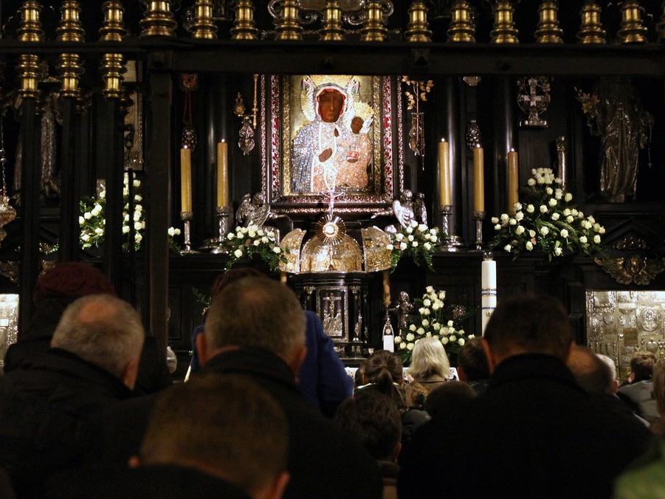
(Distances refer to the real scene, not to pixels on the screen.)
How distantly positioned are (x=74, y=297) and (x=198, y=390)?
233cm

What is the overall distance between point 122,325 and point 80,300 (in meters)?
0.15

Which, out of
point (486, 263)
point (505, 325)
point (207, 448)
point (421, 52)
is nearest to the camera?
point (207, 448)

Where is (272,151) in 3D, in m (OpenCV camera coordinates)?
(-0.68, -1.11, 11.72)

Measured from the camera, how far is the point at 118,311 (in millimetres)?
3034

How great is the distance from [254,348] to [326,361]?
141 cm

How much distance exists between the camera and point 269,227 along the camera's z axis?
37.9 feet

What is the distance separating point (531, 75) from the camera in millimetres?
5008

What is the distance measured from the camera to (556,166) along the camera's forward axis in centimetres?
1164

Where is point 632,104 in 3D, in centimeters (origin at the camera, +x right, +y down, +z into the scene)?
(343, -166, 1174)

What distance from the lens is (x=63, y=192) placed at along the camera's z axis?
5219 millimetres

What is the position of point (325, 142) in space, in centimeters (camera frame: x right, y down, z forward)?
(-7, -121, 1172)

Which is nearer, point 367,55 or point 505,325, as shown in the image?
point 505,325

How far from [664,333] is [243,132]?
5.22m

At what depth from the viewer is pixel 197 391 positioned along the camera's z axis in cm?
161

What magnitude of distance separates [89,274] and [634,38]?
113 inches

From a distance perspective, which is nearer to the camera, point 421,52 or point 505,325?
point 505,325

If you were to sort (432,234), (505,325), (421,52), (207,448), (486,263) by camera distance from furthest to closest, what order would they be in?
(432,234)
(486,263)
(421,52)
(505,325)
(207,448)

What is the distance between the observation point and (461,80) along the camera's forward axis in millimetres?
11553

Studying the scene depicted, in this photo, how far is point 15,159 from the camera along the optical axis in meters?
11.6

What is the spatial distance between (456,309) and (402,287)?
2.96 feet

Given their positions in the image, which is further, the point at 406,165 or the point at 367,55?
the point at 406,165

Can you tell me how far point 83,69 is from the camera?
5.45m
